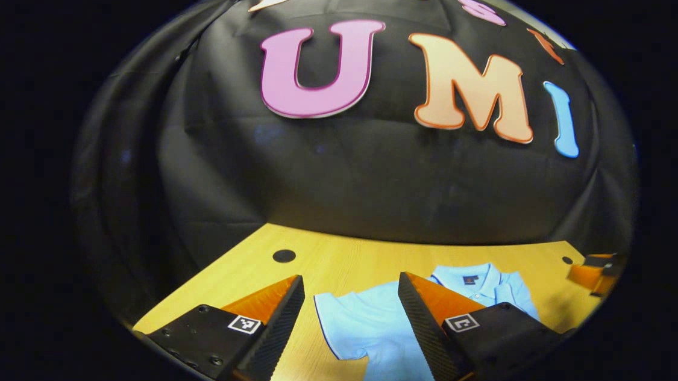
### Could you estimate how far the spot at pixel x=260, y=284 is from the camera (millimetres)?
Around 290 millimetres

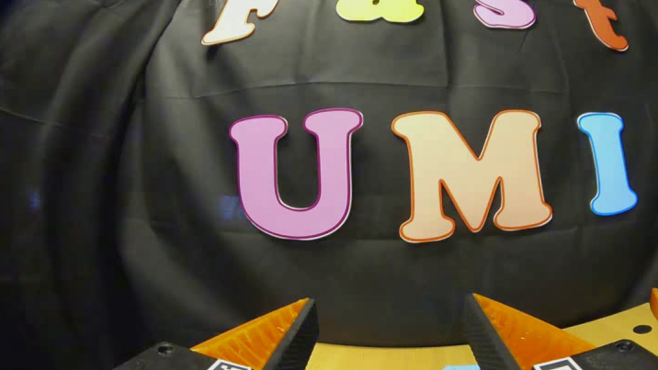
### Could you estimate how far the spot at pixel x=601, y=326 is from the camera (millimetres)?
Around 383 millimetres

